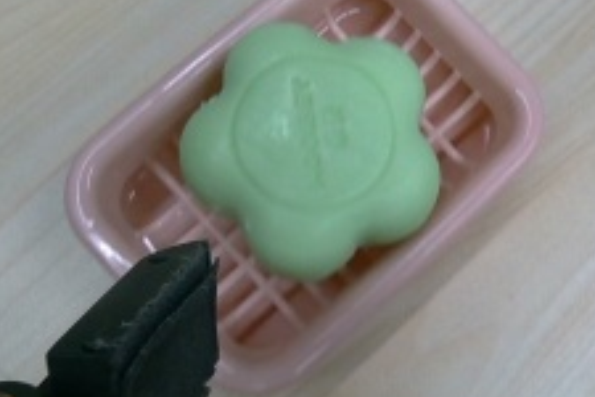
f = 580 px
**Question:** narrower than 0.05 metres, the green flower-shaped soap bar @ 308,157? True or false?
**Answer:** False.

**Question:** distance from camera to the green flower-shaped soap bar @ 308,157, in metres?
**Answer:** Approximately 0.135 metres.

